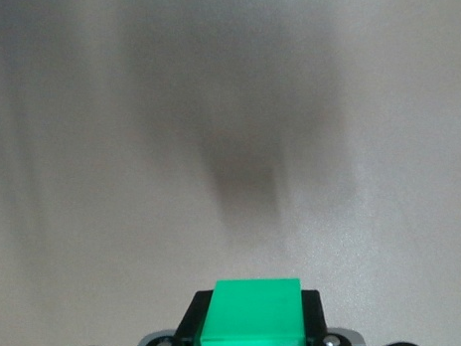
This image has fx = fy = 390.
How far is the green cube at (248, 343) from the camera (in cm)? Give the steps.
Actual size ≈ 3.3 cm
Endpoints: (201, 343), (305, 343)
Size in the image = 305 − 201 = 104 px
Distance from the camera = focal length × actual size / size in the image = 390 × 3.3 / 104 = 12.4 cm
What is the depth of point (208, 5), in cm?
23.6
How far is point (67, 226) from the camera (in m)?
0.255
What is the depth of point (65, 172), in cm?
25.1
